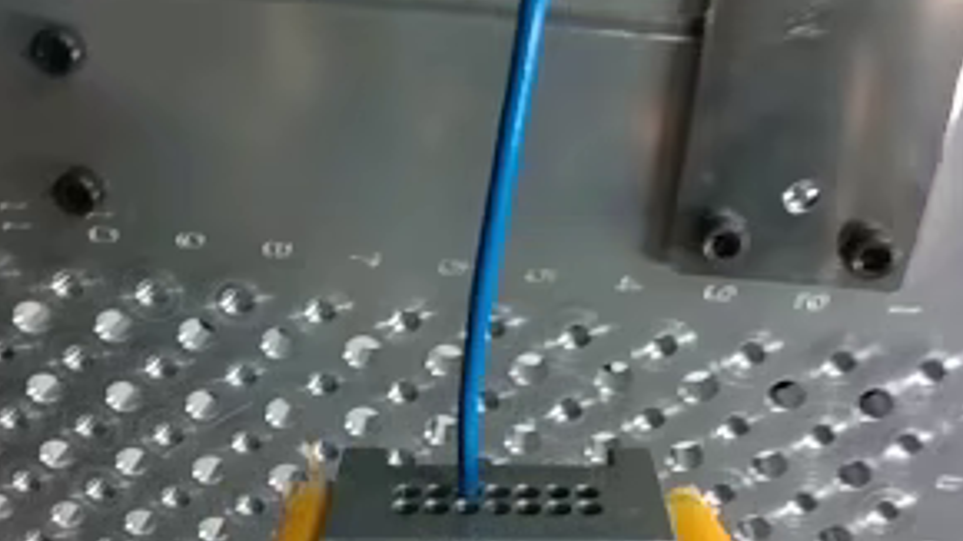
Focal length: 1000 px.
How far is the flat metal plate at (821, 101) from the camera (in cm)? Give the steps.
True span ≈ 4.9 cm
Opposite edges: (694, 81), (941, 133)
Apparent span = √((941 - 694)² + (133 - 81)²) = 252 px
Distance from the camera = focal length × true span / apparent span = 1000 × 4.9 / 252 = 19.4 cm
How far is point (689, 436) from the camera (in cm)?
24.1
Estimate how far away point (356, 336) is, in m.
0.24
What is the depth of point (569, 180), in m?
0.21
